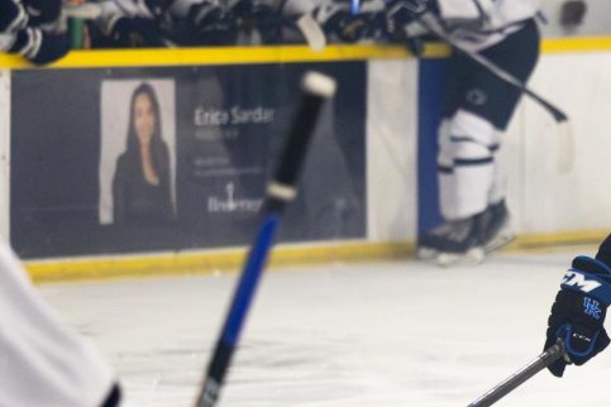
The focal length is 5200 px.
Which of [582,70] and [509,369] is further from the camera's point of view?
[582,70]

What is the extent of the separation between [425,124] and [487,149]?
20.0 inches

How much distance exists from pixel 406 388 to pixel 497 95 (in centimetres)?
649

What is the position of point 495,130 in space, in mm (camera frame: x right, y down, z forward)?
(729, -280, 19993)

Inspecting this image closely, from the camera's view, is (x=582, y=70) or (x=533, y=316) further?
(x=582, y=70)

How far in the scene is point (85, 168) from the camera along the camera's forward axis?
1841cm

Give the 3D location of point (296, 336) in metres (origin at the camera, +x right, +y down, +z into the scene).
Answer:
(-0.03, 0.40, 15.66)

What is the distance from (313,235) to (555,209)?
188 cm

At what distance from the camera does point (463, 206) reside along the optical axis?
65.0 feet

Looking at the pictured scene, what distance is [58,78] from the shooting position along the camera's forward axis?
1829 cm

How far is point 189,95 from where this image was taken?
1905 cm

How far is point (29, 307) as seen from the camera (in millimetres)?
3974

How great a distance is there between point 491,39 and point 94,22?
172 cm

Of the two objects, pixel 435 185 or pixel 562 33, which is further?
pixel 562 33

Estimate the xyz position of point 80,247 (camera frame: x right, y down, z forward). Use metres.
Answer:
(-0.80, 0.15, 18.48)

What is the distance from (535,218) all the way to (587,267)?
39.2 ft

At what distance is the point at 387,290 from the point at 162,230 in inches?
44.8

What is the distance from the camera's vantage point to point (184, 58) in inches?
748

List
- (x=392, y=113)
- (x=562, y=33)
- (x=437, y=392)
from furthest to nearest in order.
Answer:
1. (x=562, y=33)
2. (x=392, y=113)
3. (x=437, y=392)

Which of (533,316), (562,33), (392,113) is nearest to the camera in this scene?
(533,316)

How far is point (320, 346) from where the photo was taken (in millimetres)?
15210

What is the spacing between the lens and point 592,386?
13.8m

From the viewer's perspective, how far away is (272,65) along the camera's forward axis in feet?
64.2
